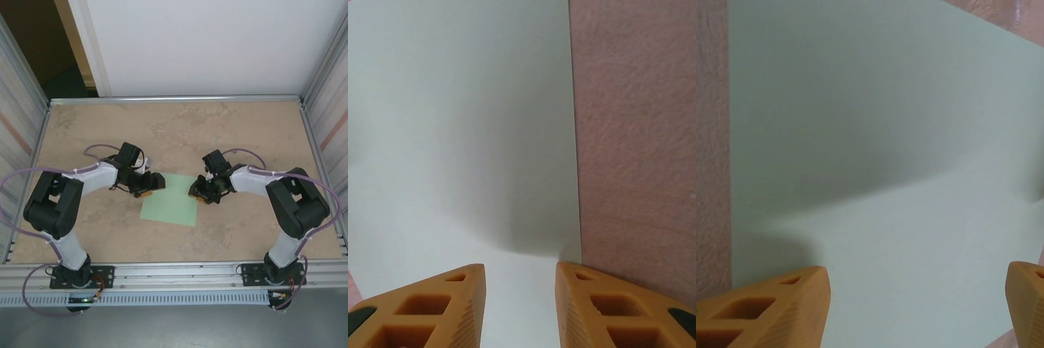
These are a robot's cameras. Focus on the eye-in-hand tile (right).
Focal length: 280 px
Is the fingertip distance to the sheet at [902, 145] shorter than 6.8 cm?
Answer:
yes
